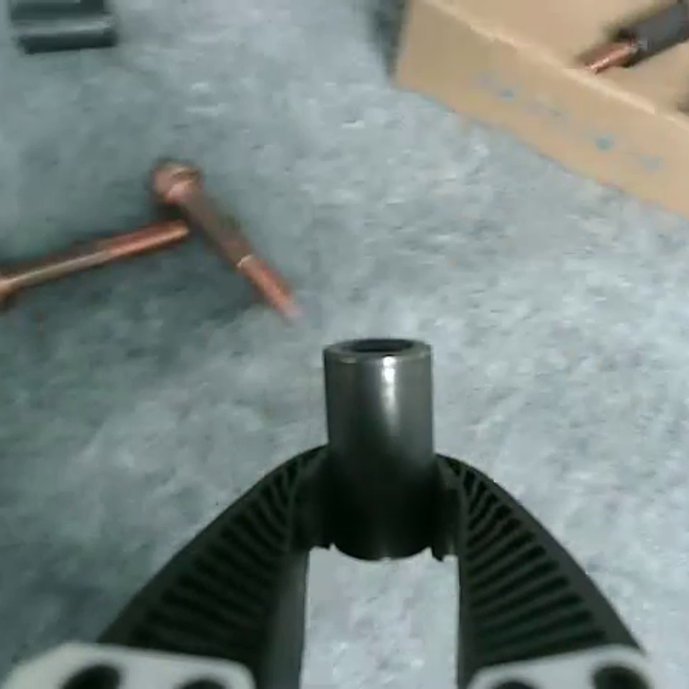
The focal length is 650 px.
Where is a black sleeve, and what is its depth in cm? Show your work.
Location: (376, 409)
Edges: (386, 339), (386, 557)
Size in pixels = 557 - 339 = 218 px
Actual size ≈ 3.7 cm
Distance from the camera = focal length * actual size / size in pixels = 650 * 3.7 / 218 = 11.0 cm
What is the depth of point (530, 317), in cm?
26.6
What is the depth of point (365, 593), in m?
0.227
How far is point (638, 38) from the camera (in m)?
0.294
